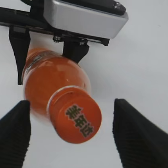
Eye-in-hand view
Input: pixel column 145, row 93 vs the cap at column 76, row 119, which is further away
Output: pixel column 145, row 93
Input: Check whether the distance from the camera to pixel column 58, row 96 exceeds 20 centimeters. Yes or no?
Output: no
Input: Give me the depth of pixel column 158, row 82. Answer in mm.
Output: 416 millimeters
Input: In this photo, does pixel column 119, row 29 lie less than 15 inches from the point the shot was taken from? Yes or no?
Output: yes
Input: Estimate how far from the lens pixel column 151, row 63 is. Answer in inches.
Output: 15.9 inches
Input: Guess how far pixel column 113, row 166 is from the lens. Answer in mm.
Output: 421 millimeters
